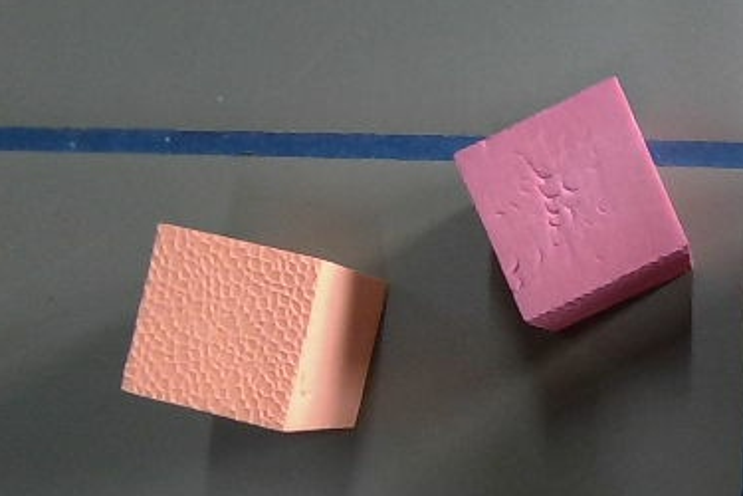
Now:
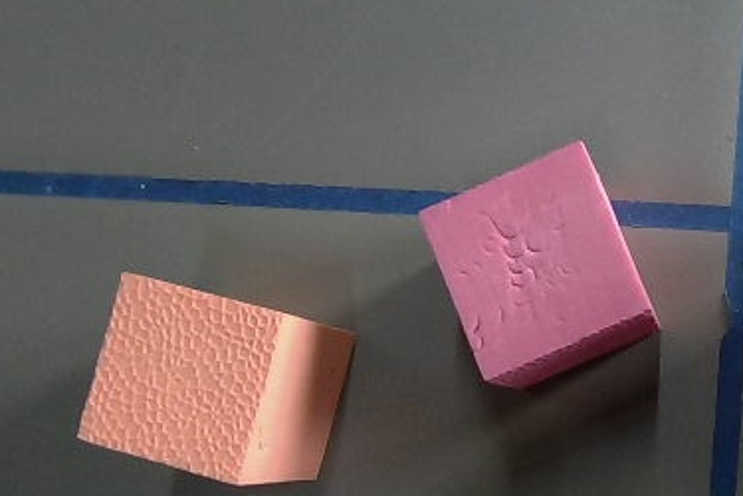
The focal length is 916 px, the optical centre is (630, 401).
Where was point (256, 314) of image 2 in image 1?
[295, 261]
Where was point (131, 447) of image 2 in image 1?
[176, 397]
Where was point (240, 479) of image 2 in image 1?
[285, 425]
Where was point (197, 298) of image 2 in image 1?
[234, 247]
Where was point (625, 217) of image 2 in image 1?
[655, 156]
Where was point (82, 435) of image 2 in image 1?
[126, 387]
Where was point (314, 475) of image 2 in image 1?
[352, 422]
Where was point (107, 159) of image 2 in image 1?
[130, 112]
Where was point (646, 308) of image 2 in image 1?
[683, 244]
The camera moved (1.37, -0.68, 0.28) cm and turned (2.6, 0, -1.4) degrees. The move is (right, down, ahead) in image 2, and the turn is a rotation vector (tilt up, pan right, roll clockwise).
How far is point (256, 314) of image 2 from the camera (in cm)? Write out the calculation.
In image 1: (295, 261)
Lens distortion: small
With the camera's turn undone = (295, 261) rotated by (-2.6, 0, 1.4) degrees = (300, 295)
Shift in x = 300 − 256 = 44 px
Pixels from centre = 300 − 630 = -330 px
Depth = (focal length × move right − pixels from centre × move ahead) ÷ shift = (916 × 1.37 − (-330) × 0.28) ÷ 44 = (1254.92 − (-92.4)) ÷ 44 = 1347.32 ÷ 44 = 30.6 cm
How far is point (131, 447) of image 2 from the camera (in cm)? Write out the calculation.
In image 1: (176, 397)
Lens distortion: small
With the camera's turn undone = (176, 397) rotated by (-2.6, 0, 1.4) degrees = (175, 427)
Shift in x = 175 − 131 = 44 px
Pixels from centre = 175 − 630 = -455 px
Depth = (focal length × move right − pixels from centre × move ahead) ÷ shift = (916 × 1.37 − (-455) × 0.28) ÷ 44 = (1254.92 − (-127.4)) ÷ 44 = 1382.32 ÷ 44 = 31.4 cm
